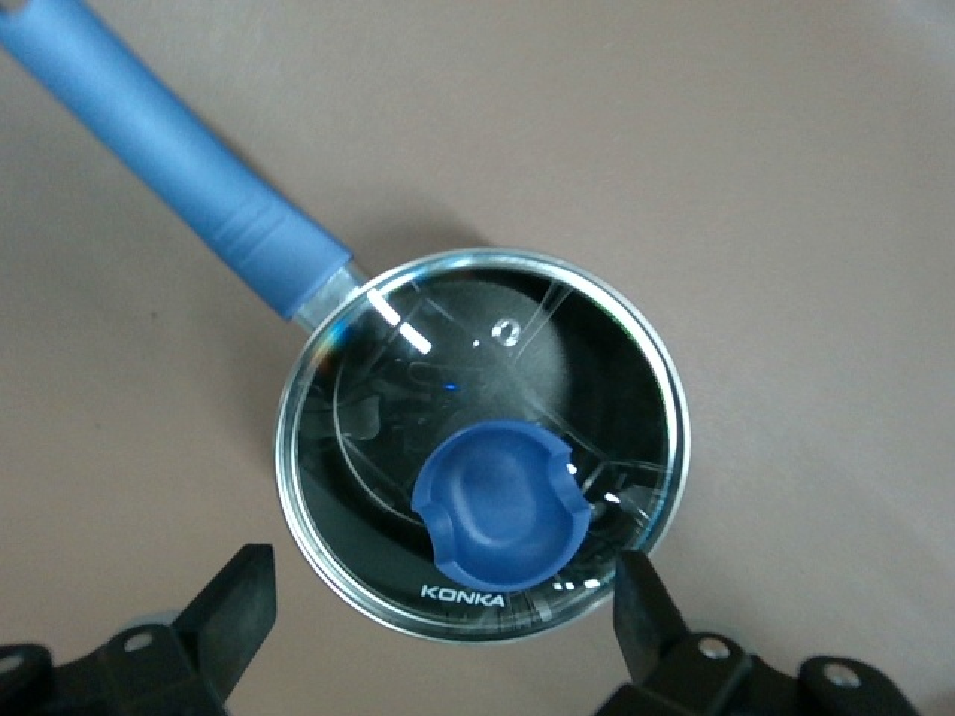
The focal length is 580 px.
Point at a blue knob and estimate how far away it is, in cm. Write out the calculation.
Pixel: (502, 498)
Edge pixels: (469, 427), (536, 585)
Size in pixels = √((536 − 469)² + (585 − 427)²) = 172 px
Physical size ≈ 5.7 cm
Distance = focal length × physical size ÷ size in pixels = 580 × 5.7 ÷ 172 = 19.2 cm
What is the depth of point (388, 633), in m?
0.33
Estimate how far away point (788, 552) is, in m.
0.35
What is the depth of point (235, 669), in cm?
12.7
